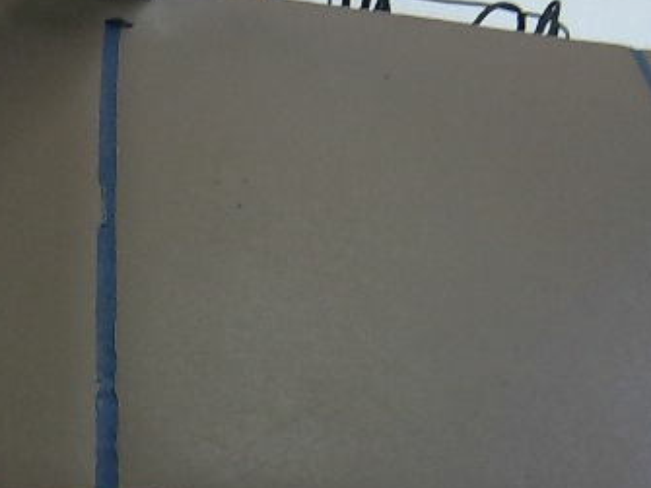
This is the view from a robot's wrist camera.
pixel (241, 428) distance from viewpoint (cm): 41.1
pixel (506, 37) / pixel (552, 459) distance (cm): 36.1
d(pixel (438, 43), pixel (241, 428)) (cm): 36.7
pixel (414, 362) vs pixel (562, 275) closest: pixel (414, 362)
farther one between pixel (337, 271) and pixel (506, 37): pixel (506, 37)
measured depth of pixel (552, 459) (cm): 45.0
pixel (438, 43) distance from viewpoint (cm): 67.4
